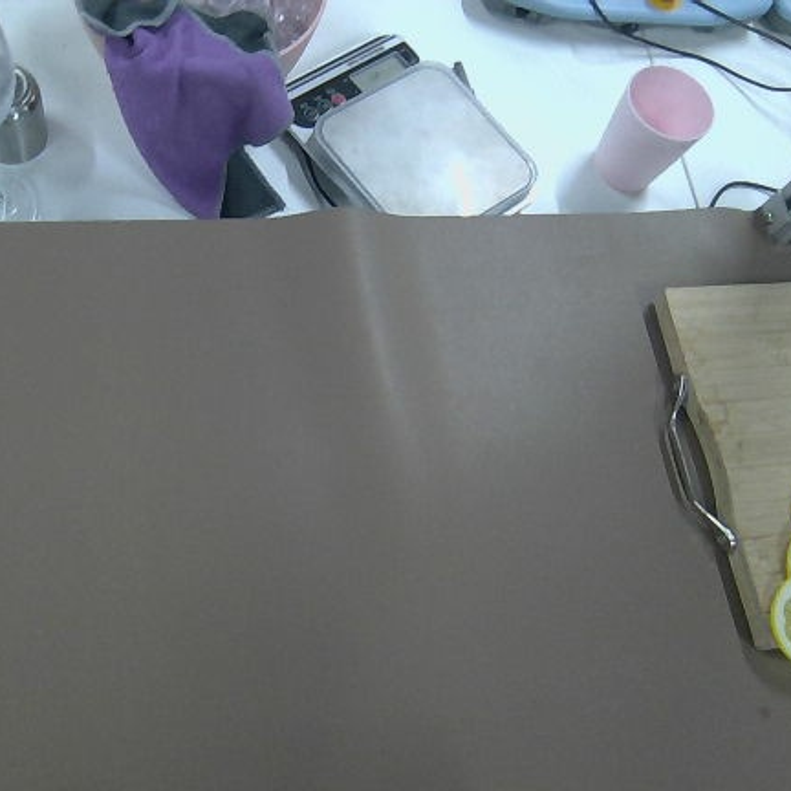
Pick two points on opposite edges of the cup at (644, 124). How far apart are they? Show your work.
Real size: about 6.6 cm
Endpoints: (621, 101), (678, 158)
Apparent size = sqrt((678 - 621)^2 + (158 - 101)^2) = 81 px
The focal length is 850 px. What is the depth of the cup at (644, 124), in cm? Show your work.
Distance from the camera = focal length * real size / apparent size = 850 * 6.6 / 81 = 69.3 cm
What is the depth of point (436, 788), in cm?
45.8
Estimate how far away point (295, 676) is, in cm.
46.6
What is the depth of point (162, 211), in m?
0.67
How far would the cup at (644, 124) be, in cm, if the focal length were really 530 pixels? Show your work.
Distance from the camera = focal length * real size / apparent size = 530 * 6.6 / 81 = 43.2 cm
